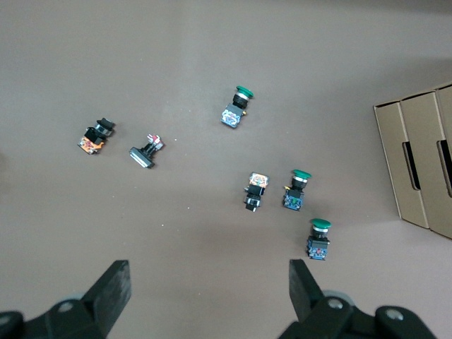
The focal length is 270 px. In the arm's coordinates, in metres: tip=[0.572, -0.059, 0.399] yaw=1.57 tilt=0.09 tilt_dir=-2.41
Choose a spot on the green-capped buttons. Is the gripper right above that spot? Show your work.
Green-capped buttons: at (295, 191)
Spot straight below the gripper: (232, 189)
Gap right in the picture ≈ 0.127 m
Gap up in the picture ≈ -0.001 m
Picture right, in the arm's axes = (cos(yaw), sin(yaw)) = (cos(1.57), sin(1.57)) = (0.001, 1.000)
Picture up, in the arm's axes = (-sin(yaw), cos(yaw)) = (-1.000, 0.001)
Move = gap right * picture right + gap up * picture up = 0.127 * (0.001, 1.000) + (-0.001) * (-1.000, 0.001) = (0.001, 0.127) m
Target = tip + move = (0.572, -0.059) + (0.001, 0.127) = (0.573, 0.068) m
Distance to move = sqrt(0.001^2 + 0.127^2) = 0.127 m
Lined up (within 0.02 m)? 0.127 >= 0.02, so no
